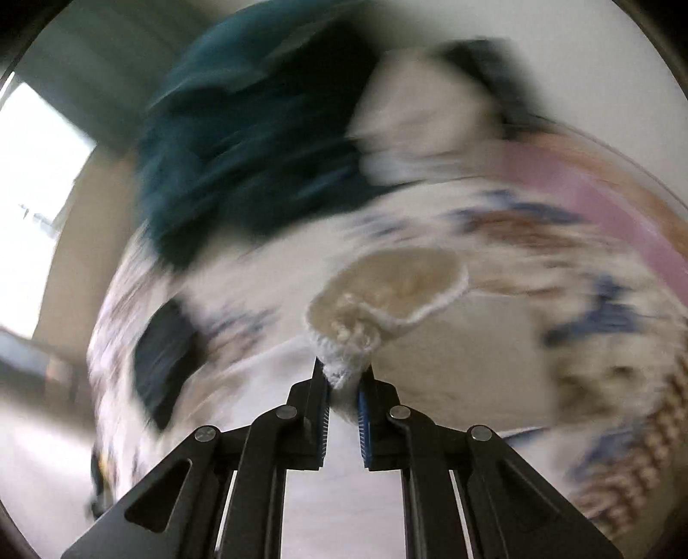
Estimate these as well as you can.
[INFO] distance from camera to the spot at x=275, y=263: 14.7 inches
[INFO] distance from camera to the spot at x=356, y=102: 11.8 inches
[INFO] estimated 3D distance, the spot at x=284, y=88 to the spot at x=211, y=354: 16.4 inches
